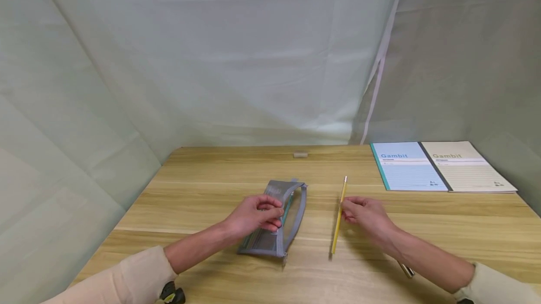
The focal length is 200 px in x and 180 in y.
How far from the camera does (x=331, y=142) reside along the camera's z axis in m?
0.69

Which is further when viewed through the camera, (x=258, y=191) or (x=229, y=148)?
(x=229, y=148)

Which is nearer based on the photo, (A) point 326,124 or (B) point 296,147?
(A) point 326,124

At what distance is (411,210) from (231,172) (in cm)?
49.8

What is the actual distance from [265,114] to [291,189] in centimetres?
26.1

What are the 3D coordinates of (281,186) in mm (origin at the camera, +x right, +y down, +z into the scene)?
(30, 107, 567)

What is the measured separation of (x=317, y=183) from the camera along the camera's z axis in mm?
569

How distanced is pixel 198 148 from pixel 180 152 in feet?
0.23

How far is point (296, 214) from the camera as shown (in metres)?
0.50

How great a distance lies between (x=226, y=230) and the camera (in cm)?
34.8

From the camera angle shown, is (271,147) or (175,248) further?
(271,147)

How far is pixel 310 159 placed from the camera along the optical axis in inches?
25.66

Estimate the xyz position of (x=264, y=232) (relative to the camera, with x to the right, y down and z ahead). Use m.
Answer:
(-0.014, 0.205, 0.470)

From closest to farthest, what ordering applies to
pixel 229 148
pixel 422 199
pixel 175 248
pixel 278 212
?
pixel 175 248 < pixel 278 212 < pixel 422 199 < pixel 229 148

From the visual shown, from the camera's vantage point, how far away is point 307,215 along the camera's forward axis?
1.643ft

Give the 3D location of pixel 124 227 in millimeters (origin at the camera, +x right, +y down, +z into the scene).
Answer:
(-372, 214, 535)

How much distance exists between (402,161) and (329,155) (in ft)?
0.70

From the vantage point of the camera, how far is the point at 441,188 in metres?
0.51

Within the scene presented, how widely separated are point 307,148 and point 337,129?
123mm

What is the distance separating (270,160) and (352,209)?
1.103ft

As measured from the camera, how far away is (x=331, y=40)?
43.5cm

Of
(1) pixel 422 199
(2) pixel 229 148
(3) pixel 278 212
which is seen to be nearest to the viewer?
(3) pixel 278 212

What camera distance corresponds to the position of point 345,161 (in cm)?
63.1
